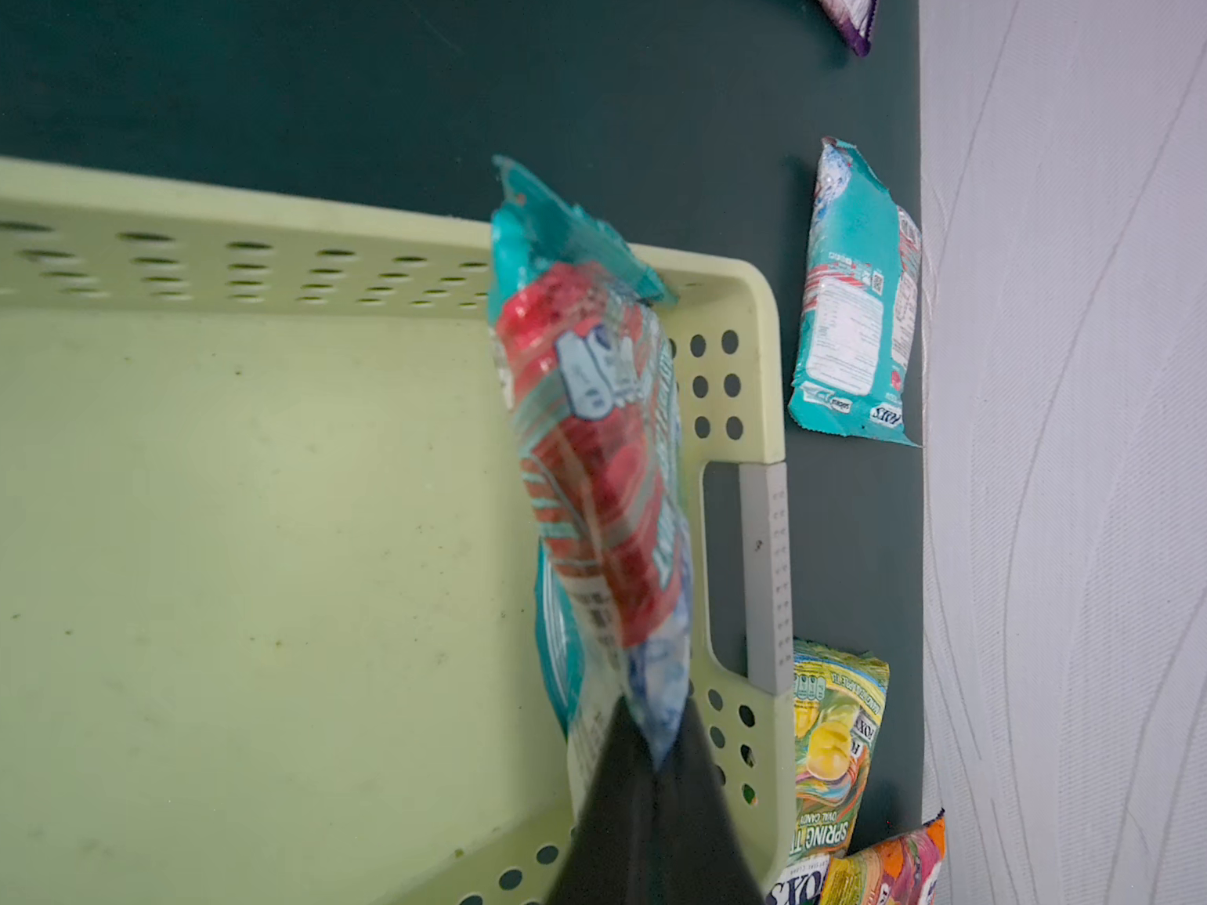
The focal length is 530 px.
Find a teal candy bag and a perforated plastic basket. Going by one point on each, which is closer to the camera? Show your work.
Teal candy bag: pixel (865, 235), depth ~ 34.4 cm
Perforated plastic basket: pixel (212, 692), depth ~ 15.9 cm
Compare the depths: 15.9 < 34.4
Answer: perforated plastic basket
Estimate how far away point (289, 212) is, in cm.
10.7
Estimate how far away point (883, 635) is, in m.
0.43
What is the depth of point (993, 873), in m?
0.43
